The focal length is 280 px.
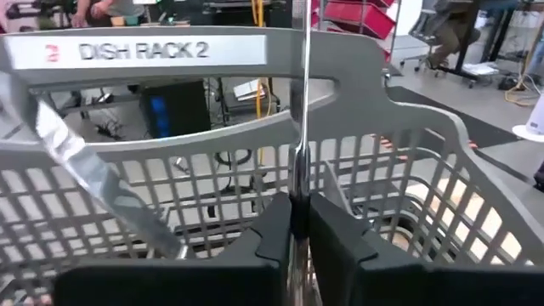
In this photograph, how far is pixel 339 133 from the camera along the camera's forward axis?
0.146 metres

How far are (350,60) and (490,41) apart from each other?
513.2 cm

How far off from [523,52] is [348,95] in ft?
16.583

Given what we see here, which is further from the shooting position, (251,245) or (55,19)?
(55,19)

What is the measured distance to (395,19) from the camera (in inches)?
140.11

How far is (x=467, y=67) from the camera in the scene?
154.47 inches

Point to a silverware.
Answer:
[299, 110]

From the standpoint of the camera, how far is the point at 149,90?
2033mm

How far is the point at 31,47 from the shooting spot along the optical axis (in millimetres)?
110

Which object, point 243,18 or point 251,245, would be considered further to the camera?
point 243,18

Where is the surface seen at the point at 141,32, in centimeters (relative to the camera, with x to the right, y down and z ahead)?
(-5.5, -5.1, 11.4)

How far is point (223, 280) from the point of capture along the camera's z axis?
1.36 inches

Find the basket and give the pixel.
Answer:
(399,195)

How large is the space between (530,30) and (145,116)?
15.685 feet

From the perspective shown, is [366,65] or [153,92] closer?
[366,65]

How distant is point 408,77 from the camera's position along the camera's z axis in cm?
405.7

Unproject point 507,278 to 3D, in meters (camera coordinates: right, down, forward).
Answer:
(0.030, 0.016, 0.035)

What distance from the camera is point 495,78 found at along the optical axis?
364.4 cm

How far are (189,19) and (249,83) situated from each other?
99.1 centimetres
